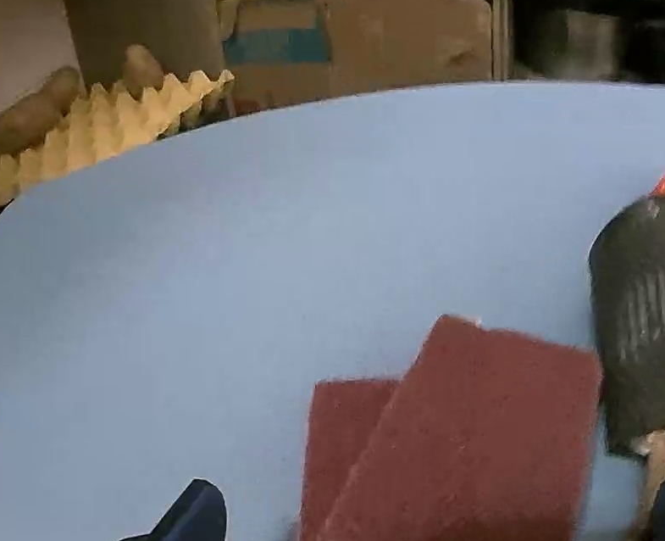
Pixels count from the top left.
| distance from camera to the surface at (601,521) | 12.3 cm |
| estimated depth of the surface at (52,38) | 66.4 cm |
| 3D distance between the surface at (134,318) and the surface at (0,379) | 8.1 cm |
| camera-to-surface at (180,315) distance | 22.2 cm |
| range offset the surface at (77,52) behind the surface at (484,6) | 19.5 cm |
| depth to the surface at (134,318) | 22.7 cm |
